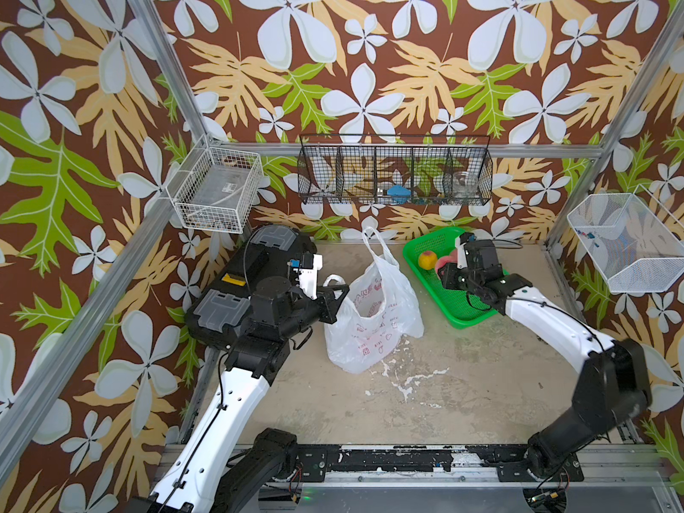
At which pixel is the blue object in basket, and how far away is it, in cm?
(399, 194), 96.6 cm
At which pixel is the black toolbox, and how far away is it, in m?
(273, 249), 0.969 m
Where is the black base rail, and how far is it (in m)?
(509, 462), 0.755 m
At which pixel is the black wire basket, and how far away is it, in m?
(357, 169), 0.987 m
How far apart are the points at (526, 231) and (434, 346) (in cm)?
62.9
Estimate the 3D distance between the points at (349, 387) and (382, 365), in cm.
11.4
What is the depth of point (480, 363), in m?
0.929
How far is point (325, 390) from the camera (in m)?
0.872
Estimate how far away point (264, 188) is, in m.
1.084
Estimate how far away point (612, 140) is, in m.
0.912
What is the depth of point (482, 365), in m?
0.926
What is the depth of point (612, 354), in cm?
48.9
